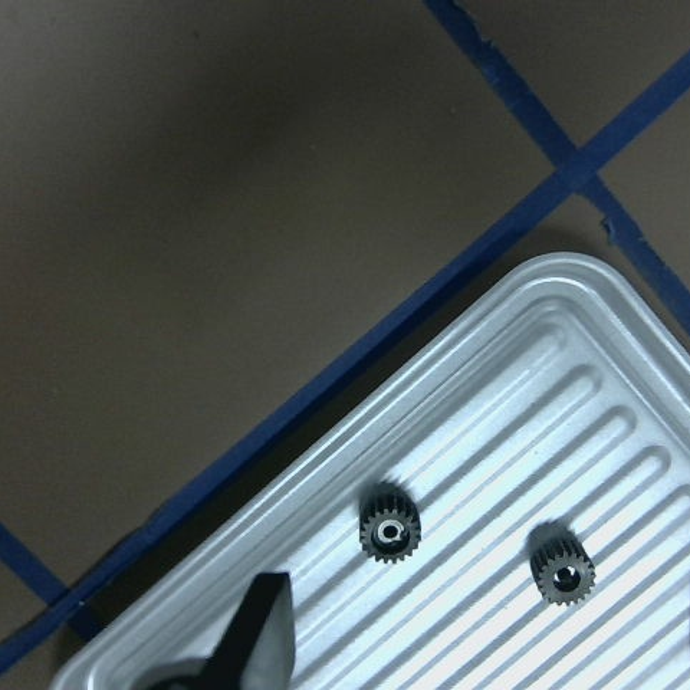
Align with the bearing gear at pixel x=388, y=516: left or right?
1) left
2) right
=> 1
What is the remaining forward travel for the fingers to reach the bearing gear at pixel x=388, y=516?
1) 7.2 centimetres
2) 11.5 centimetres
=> 1
